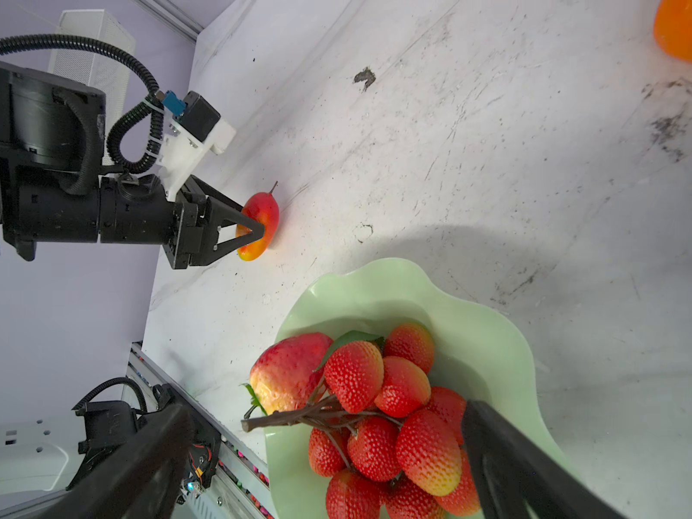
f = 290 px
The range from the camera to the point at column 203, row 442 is 0.414m.
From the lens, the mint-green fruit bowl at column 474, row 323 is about 0.181m away.
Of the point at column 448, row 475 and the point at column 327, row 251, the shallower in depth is the point at column 448, row 475.
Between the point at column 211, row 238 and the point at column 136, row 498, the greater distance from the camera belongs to the point at column 211, row 238.
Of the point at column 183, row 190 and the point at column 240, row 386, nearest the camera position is the point at column 183, row 190.
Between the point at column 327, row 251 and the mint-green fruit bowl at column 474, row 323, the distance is 0.185m.
